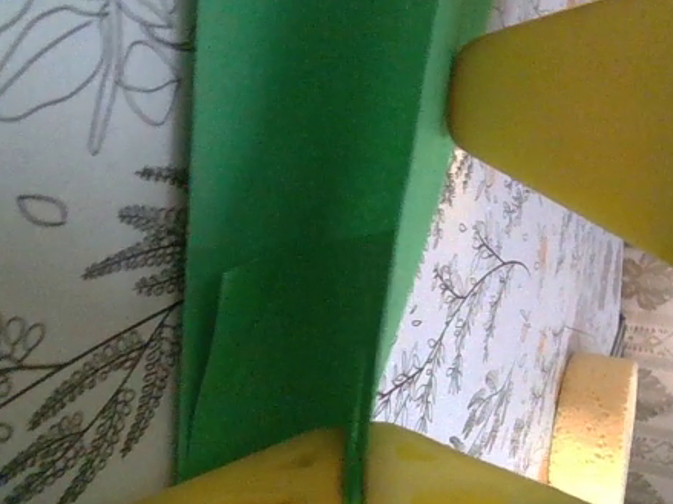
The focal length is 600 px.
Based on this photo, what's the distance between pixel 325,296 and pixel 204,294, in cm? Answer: roughly 2 centimeters
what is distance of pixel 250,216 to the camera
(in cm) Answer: roughly 9 centimeters
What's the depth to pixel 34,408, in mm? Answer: roughly 63 millimeters
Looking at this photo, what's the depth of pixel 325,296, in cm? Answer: roughly 10 centimeters
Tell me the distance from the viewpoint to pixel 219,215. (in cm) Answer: roughly 8 centimeters
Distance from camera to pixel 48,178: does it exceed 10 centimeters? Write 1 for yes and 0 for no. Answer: 0
